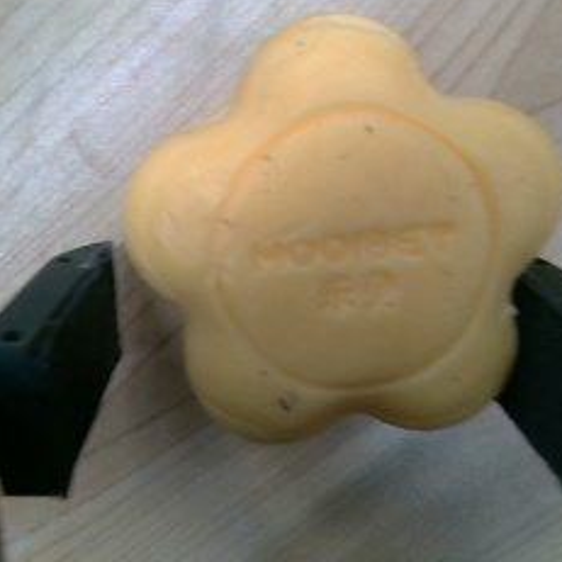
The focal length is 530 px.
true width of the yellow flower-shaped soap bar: 53 millimetres
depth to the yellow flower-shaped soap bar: 59 millimetres
